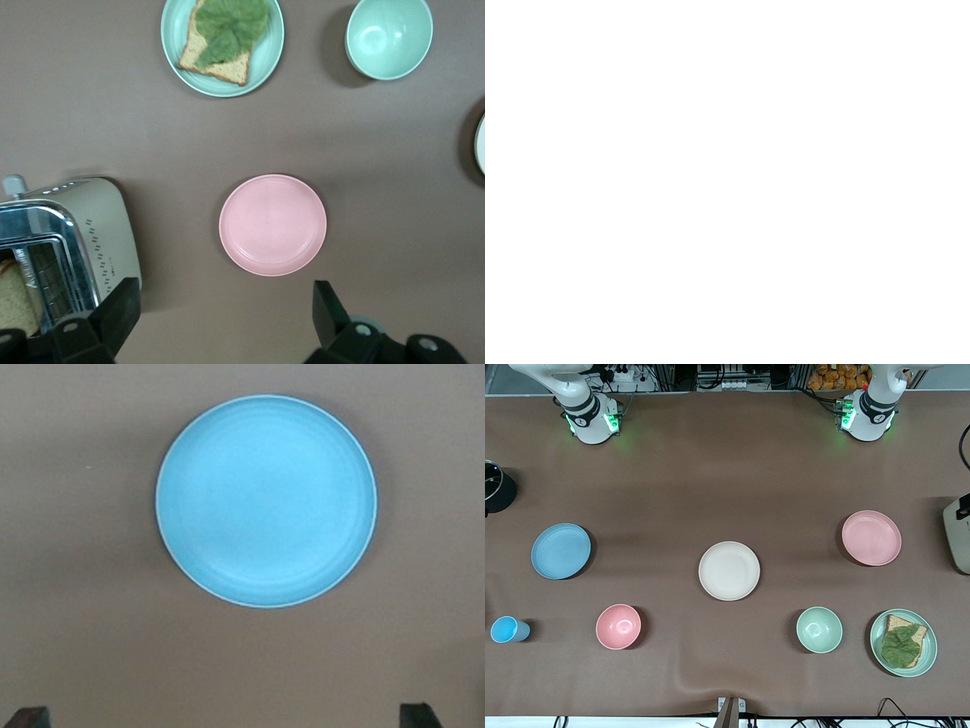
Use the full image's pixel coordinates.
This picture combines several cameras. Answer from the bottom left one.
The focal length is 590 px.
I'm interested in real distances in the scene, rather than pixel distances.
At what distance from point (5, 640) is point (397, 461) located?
431mm

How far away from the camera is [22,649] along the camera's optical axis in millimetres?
624

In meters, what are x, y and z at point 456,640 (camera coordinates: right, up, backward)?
(0.216, -0.094, -0.595)

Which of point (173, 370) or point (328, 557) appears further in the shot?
point (328, 557)

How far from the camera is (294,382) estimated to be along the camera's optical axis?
524mm

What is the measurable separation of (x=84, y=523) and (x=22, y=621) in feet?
0.41

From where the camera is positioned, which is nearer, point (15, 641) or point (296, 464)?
point (296, 464)

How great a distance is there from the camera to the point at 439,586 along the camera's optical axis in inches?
22.73

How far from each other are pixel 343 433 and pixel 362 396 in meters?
0.04

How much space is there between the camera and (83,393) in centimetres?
53.7

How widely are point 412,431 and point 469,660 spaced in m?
0.24

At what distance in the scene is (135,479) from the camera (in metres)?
0.56

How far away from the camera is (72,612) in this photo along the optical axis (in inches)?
23.93

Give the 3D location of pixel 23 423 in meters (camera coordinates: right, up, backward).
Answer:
(-0.202, 0.115, -0.548)

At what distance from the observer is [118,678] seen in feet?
2.06

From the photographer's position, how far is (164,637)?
2.006 feet

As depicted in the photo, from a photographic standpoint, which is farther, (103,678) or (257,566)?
(103,678)
